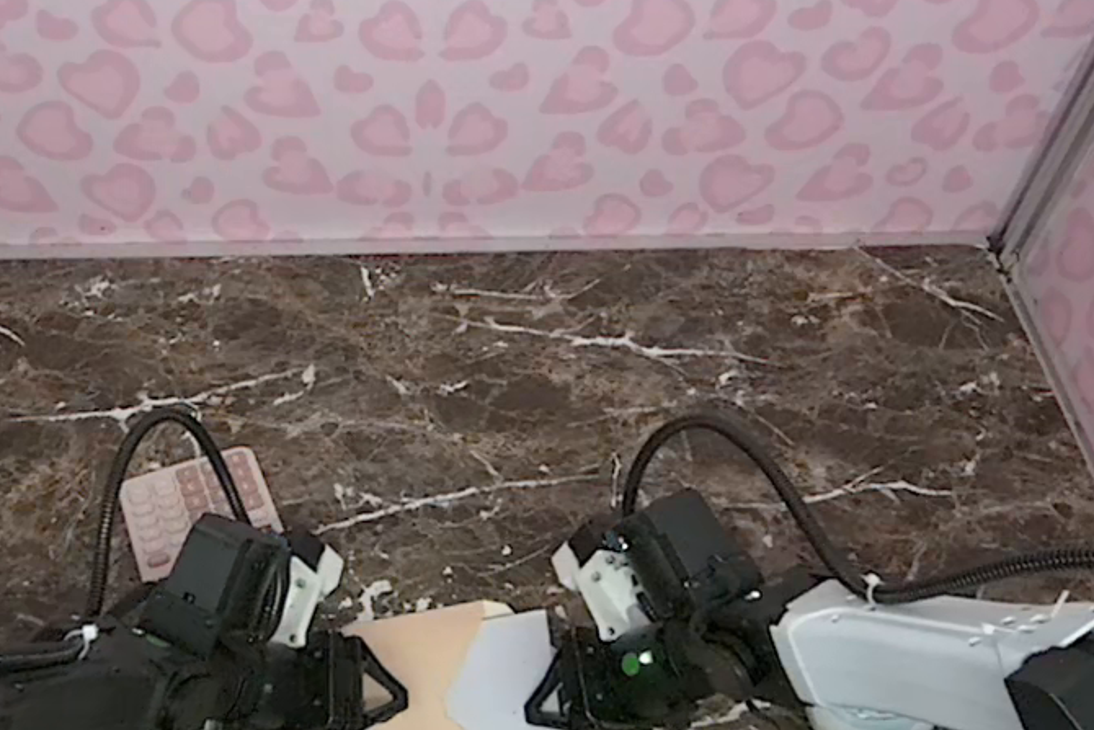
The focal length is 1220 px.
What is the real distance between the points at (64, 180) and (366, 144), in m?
0.30
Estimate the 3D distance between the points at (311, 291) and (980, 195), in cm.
68.2
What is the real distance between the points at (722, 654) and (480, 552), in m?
0.33
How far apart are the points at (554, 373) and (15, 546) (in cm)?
50.1
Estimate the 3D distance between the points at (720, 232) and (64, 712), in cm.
90.1
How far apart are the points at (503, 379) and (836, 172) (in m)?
0.40
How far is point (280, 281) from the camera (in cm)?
121.2
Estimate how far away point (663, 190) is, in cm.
122.5
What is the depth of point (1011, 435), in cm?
108.4
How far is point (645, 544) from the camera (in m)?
0.78
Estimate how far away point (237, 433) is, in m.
1.09
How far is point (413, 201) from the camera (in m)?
1.23
